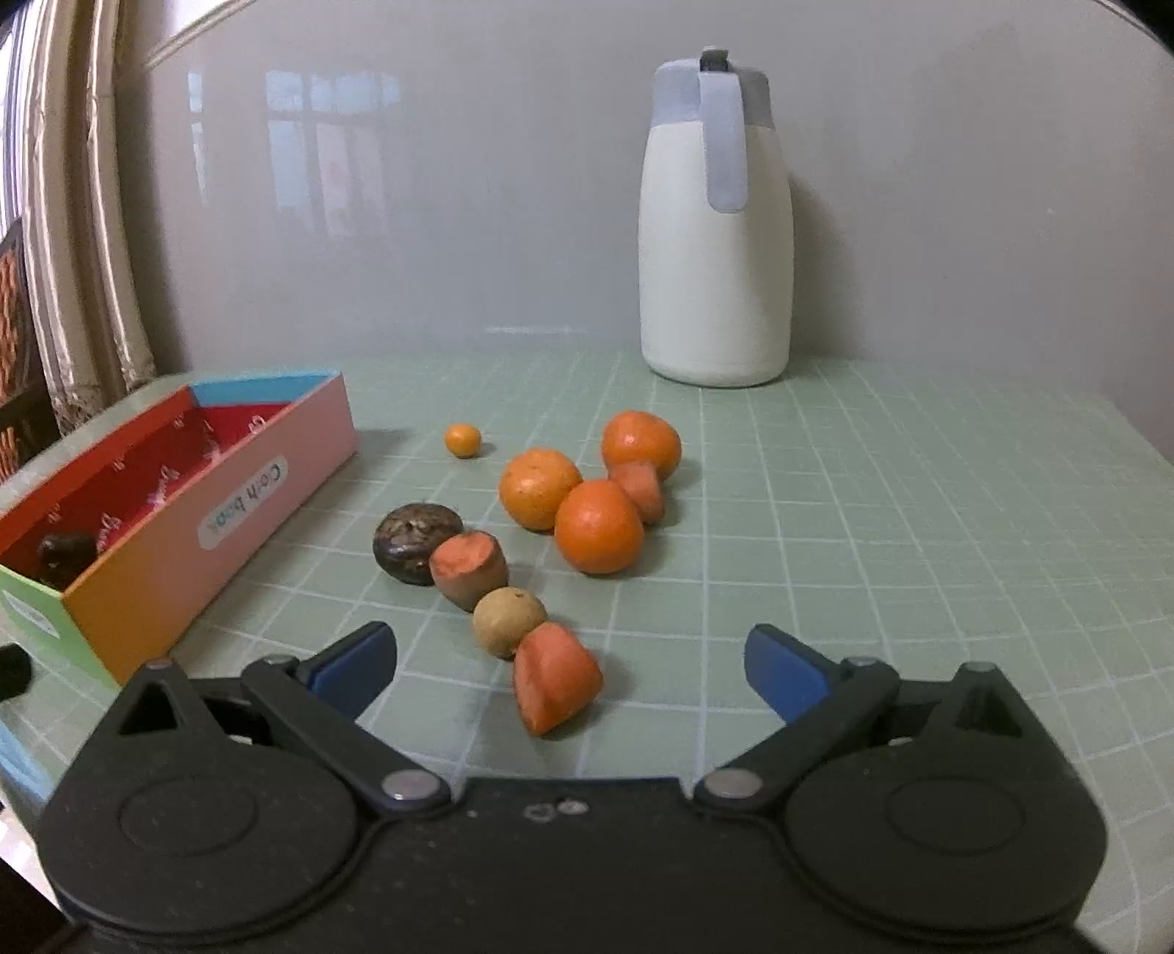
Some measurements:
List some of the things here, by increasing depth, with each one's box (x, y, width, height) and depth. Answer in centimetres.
- orange carrot chunk: [514, 622, 89, 114], 15.9 cm
- small brown potato: [473, 586, 74, 74], 18.5 cm
- colorful cardboard box: [0, 373, 357, 311], 19.9 cm
- orange carrot chunk: [429, 531, 79, 81], 20.7 cm
- dark brown object: [373, 503, 91, 83], 23.0 cm
- orange carrot chunk: [608, 462, 57, 63], 25.1 cm
- white thermos jug: [638, 48, 156, 339], 36.2 cm

